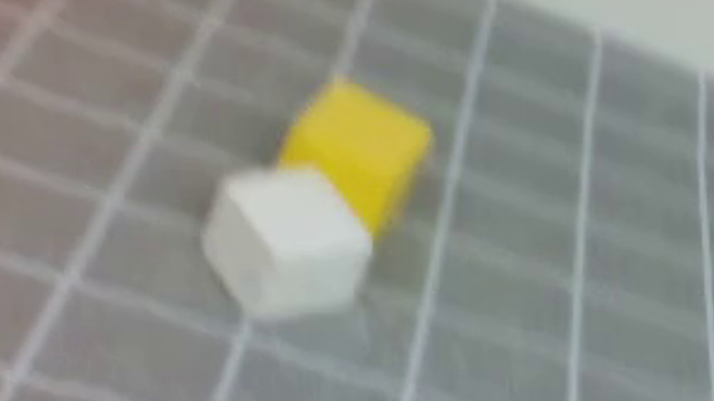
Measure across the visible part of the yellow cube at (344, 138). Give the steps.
True size: about 3.8 cm
Edges: (306, 110), (408, 185)
Size in the image = sqrt((408 - 306)^2 + (185 - 110)^2) = 127 px
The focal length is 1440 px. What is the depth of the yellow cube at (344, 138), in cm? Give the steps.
Depth = focal length * true size / size in the image = 1440 * 3.8 / 127 = 43.1 cm
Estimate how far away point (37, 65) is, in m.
0.465
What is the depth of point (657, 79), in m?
0.625
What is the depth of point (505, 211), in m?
0.505
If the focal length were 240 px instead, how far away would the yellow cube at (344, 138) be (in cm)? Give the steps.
Depth = focal length * true size / size in the image = 240 * 3.8 / 127 = 7.2 cm
